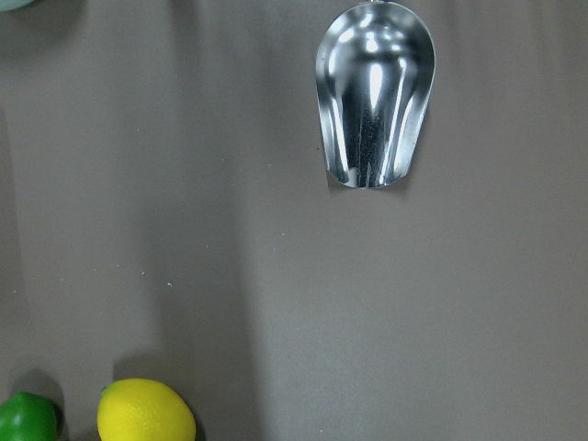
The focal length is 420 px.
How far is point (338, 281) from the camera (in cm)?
38.4
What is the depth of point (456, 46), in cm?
37.4
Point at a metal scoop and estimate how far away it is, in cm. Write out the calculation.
Location: (377, 50)
Edges: (318, 94), (429, 94)
Span in pixels = 429 − 318 = 111 px
Actual span ≈ 9.3 cm
Depth = focal length × actual span ÷ span in pixels = 420 × 9.3 ÷ 111 = 35.2 cm
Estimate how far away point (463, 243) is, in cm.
37.7
